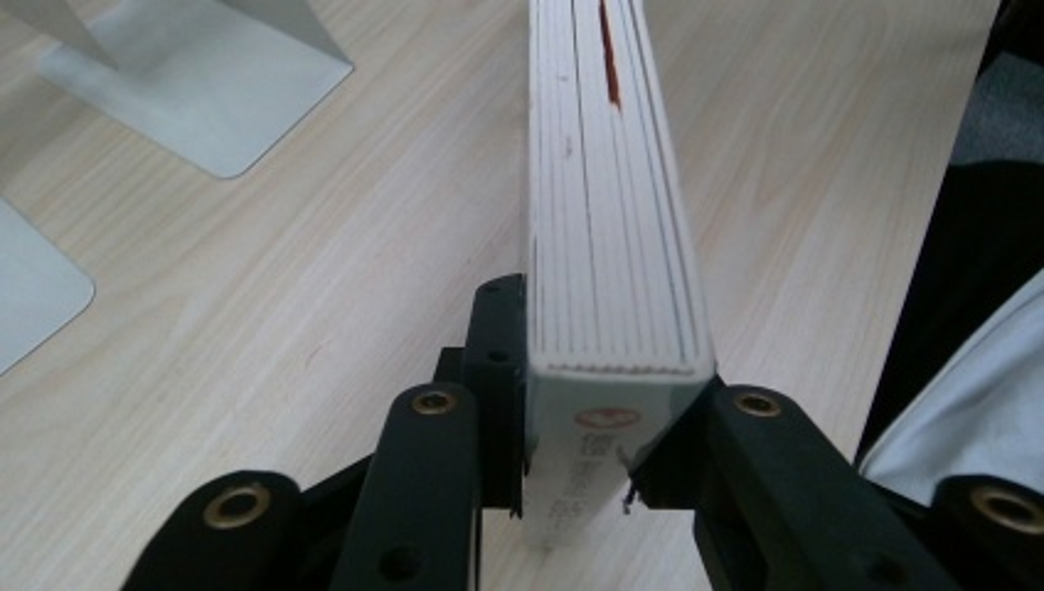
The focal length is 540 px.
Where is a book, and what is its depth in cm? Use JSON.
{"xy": [621, 353], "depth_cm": 6.1}
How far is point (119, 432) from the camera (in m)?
0.182
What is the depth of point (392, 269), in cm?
21.2
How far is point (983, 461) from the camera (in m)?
0.198
